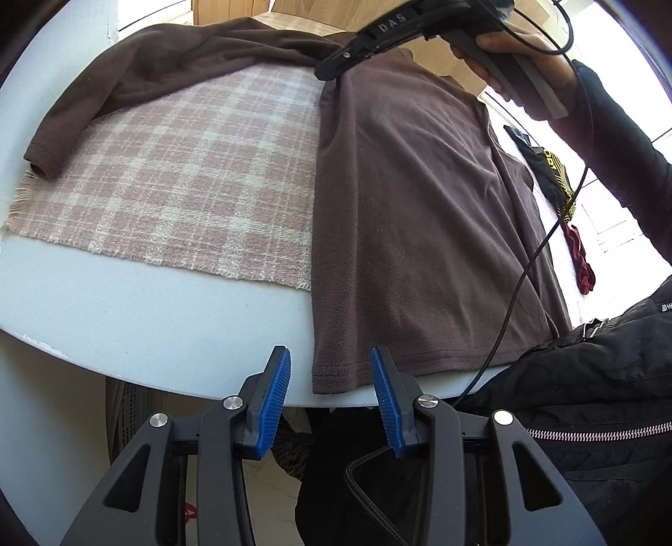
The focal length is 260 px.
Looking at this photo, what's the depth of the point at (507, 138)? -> 440 millimeters.
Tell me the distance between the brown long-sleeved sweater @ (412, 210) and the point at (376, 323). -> 96 millimeters.
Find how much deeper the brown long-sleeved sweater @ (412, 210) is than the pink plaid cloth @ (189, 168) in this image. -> 54 millimeters.
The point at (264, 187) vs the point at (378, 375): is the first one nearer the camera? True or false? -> False.
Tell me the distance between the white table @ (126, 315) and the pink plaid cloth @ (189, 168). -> 98 millimeters.
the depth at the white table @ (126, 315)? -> 103 millimeters.
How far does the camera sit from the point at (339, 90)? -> 204 millimeters.
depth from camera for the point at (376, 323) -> 154 millimeters.
